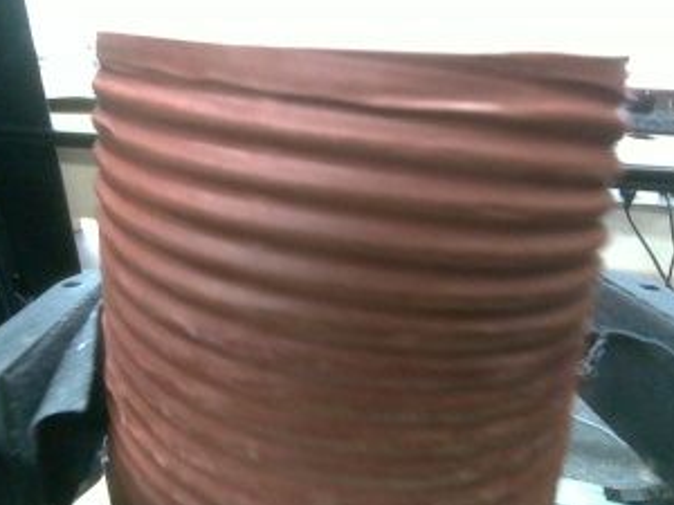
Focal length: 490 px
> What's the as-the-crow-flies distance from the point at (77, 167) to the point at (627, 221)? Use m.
1.78 metres
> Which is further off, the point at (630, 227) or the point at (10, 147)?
The point at (630, 227)
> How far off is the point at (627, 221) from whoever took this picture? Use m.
1.36 metres
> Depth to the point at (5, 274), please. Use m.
1.29 metres
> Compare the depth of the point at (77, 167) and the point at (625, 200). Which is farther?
The point at (77, 167)
